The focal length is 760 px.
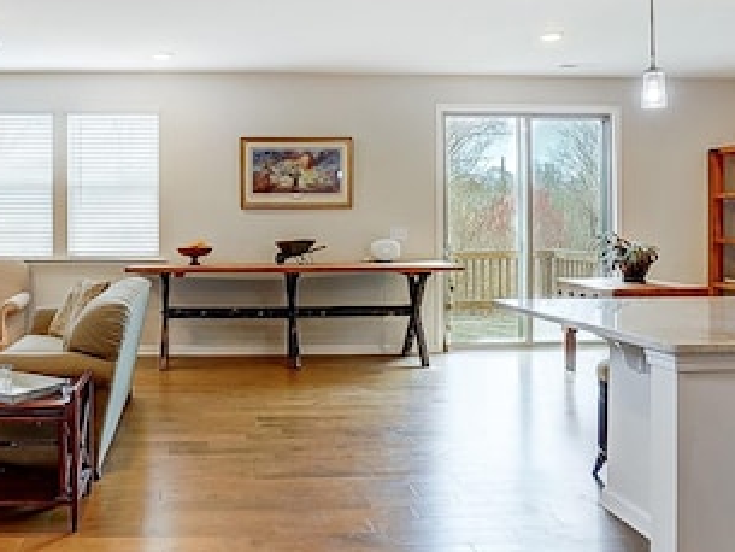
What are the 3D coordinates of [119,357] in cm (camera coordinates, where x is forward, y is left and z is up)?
(348, 117, -39)

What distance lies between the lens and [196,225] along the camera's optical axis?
675 centimetres

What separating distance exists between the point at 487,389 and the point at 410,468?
1955 millimetres

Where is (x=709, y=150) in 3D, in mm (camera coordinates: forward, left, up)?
(7633, -3078, 1183)

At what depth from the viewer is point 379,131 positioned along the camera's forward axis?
703cm

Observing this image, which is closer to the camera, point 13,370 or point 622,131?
point 13,370

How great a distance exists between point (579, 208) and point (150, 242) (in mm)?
3990

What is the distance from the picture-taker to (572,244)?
754 cm

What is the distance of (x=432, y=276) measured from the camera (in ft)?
23.6

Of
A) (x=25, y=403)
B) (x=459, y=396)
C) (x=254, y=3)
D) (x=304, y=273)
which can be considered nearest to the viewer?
(x=25, y=403)

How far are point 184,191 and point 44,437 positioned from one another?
371 cm

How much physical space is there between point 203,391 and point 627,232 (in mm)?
4307

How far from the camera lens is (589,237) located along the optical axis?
7.60m

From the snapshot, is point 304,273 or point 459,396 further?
point 304,273

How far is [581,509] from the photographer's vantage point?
3.49 metres

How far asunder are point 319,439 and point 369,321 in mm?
2803

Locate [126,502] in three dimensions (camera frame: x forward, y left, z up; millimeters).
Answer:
(3249, 1047, -977)

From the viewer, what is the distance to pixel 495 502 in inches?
139

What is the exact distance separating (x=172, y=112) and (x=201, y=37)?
4.73 ft

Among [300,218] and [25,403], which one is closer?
[25,403]

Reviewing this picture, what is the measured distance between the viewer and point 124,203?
21.7ft

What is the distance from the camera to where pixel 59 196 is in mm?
6494

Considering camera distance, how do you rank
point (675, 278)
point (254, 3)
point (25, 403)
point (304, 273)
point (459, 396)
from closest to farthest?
point (25, 403) → point (254, 3) → point (459, 396) → point (304, 273) → point (675, 278)
